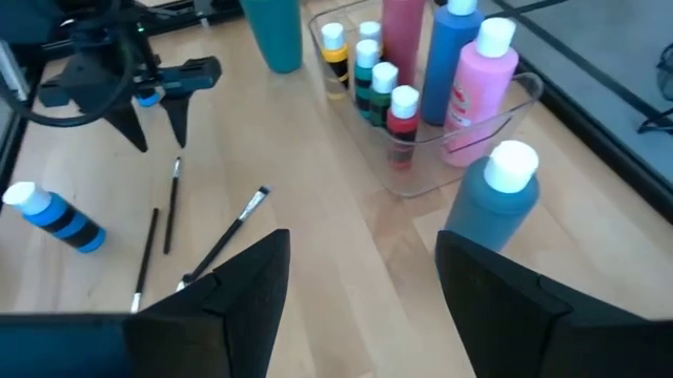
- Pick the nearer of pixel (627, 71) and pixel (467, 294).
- pixel (467, 294)
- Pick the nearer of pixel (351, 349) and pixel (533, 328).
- pixel (533, 328)
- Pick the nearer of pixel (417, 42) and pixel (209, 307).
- pixel (209, 307)
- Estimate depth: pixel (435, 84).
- 15.7 in
